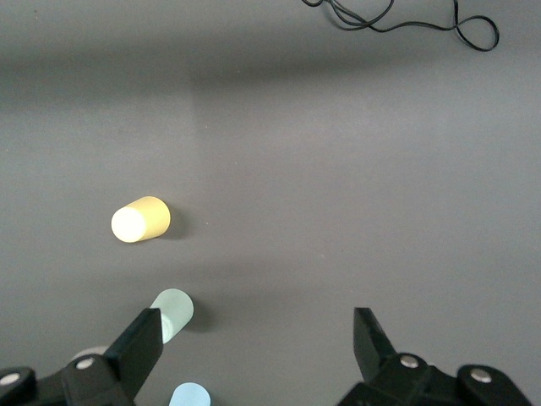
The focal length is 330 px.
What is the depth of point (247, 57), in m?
0.56
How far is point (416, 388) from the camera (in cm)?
9.2
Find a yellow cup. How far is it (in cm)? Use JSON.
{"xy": [141, 220], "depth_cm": 51.7}
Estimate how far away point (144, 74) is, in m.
0.57
